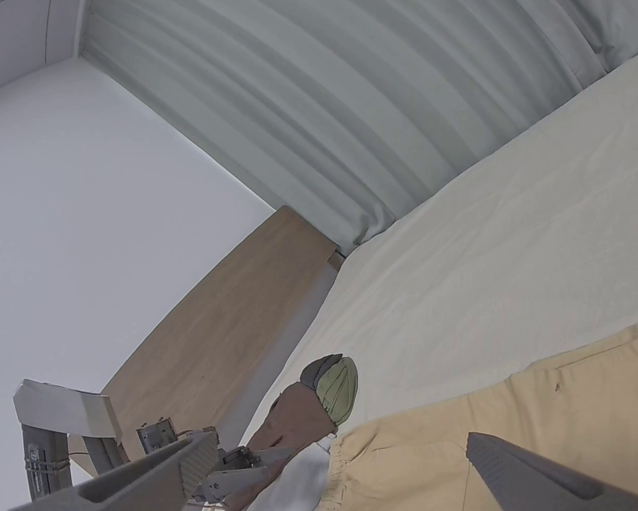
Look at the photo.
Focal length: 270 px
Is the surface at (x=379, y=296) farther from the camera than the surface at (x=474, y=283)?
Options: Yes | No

Yes

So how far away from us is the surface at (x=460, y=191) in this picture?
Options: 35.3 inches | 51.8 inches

35.3 inches

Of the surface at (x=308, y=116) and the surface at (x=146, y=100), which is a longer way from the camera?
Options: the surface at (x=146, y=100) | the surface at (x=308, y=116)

the surface at (x=146, y=100)

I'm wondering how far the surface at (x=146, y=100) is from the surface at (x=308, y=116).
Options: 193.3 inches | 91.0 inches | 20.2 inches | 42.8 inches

42.8 inches

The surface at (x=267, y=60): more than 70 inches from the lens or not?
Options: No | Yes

No

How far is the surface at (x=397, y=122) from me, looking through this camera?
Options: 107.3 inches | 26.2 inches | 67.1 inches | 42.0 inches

42.0 inches

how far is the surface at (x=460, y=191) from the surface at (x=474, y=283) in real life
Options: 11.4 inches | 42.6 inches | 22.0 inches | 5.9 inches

22.0 inches

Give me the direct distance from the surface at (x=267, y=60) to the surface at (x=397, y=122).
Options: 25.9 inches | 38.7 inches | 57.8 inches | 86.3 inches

25.9 inches

